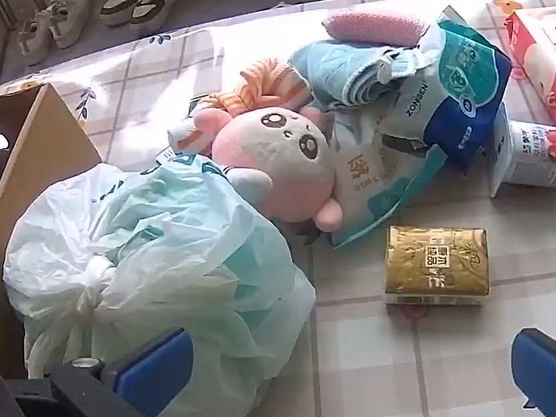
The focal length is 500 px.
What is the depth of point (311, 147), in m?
0.379
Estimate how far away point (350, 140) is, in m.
0.404
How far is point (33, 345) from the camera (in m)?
0.261
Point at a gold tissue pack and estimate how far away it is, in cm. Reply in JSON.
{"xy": [430, 265], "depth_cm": 35.6}
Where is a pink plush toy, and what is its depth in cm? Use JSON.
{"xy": [281, 144], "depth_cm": 36.4}
